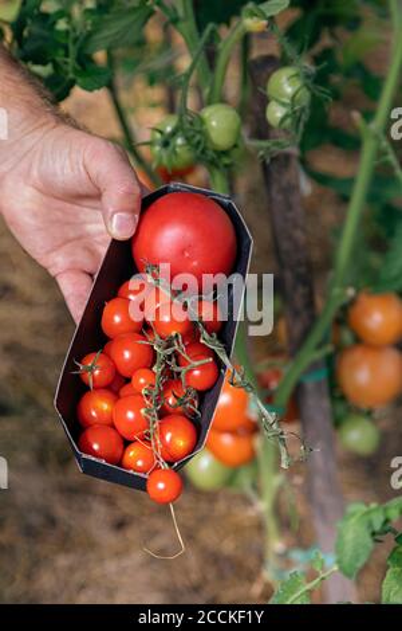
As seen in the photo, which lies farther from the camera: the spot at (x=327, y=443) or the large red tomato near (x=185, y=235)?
The spot at (x=327, y=443) is farther.
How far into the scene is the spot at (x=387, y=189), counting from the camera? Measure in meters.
The camera is 1.187 meters from the spot at (x=387, y=189).
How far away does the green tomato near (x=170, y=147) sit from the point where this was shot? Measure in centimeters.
I'd estimate 98.4 centimeters.
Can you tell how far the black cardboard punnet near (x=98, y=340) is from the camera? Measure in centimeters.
Approximately 93.0 centimeters.
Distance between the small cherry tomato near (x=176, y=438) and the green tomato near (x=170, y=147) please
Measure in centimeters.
I'd say 24.3 centimeters.
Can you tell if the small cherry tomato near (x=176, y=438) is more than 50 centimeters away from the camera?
yep
